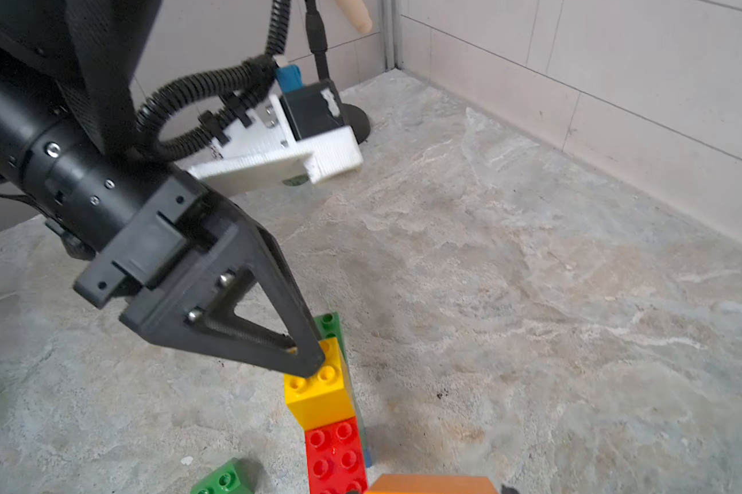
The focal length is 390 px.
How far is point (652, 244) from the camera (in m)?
0.474
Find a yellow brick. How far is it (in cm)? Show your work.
Position in the image: (320, 397)
Edge pixels: (284, 394), (346, 376)
Span in pixels = √((346 − 284)² + (394 − 376)²) = 65 px
Real span ≈ 3.4 cm
Depth = focal length × real span / span in pixels = 390 × 3.4 / 65 = 20.4 cm
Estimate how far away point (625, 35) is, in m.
0.479
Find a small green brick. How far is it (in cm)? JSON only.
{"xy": [220, 492], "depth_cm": 28.0}
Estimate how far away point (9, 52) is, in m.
0.154
